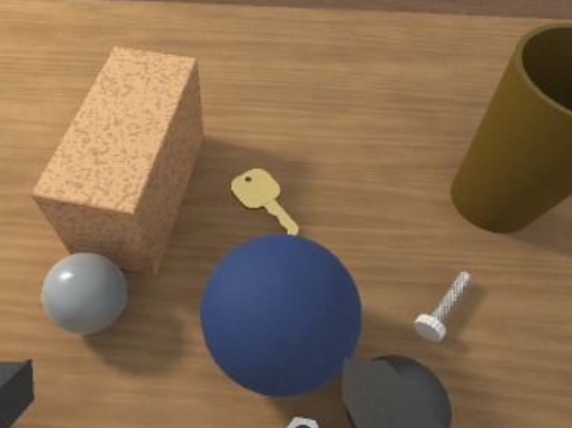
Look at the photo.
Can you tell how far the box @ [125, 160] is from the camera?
8.1 inches
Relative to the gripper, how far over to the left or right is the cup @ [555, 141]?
6.0 inches to the right
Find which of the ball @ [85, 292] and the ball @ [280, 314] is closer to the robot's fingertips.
the ball @ [280, 314]
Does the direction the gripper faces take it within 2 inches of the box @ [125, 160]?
no
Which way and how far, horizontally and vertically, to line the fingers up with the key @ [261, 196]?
1.2 inches to the right; 1.6 inches up
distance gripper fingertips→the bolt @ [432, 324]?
5.9 inches
